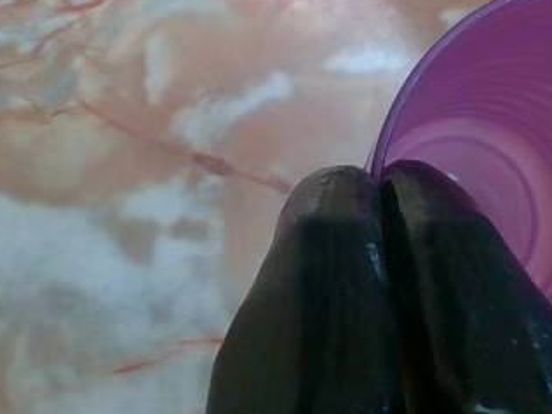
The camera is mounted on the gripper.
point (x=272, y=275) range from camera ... 7.1 centimetres
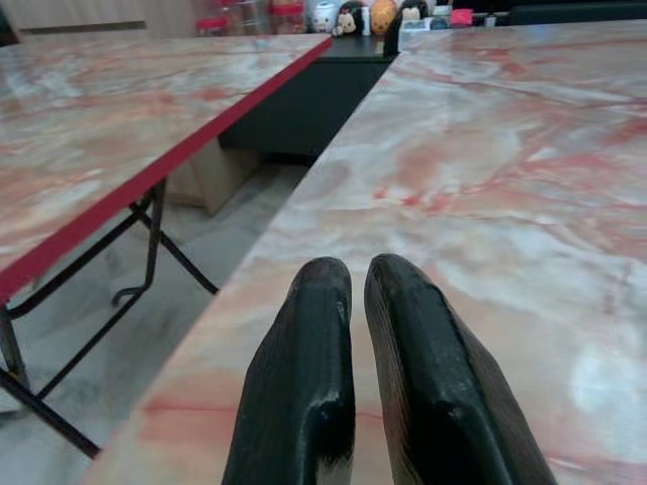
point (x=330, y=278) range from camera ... 8.2 centimetres
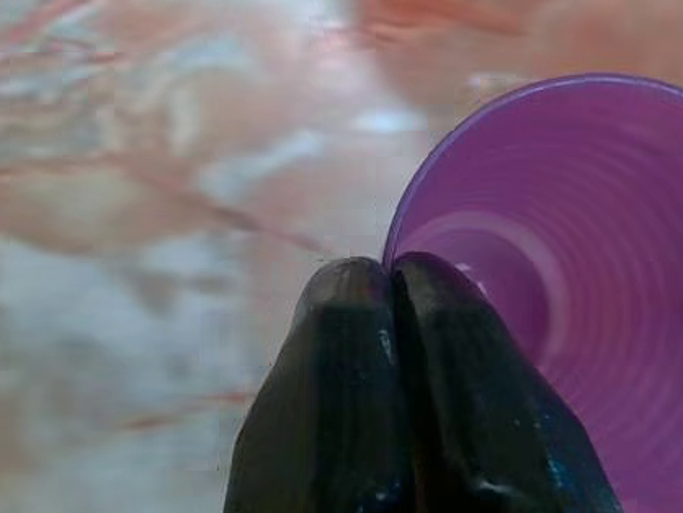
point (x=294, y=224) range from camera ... 19.3 centimetres
